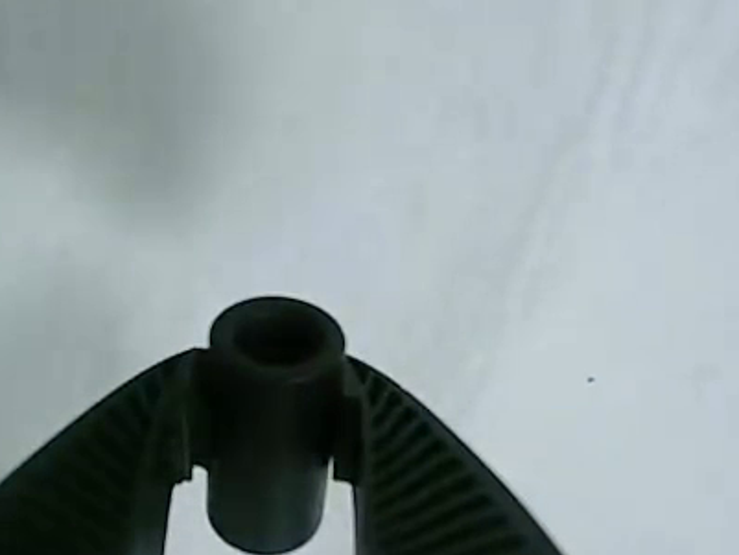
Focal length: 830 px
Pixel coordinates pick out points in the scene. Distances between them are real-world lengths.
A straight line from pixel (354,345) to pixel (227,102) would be 5.9 cm long.
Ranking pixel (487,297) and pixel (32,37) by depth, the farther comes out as pixel (487,297).
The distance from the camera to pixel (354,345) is 18.1 cm.
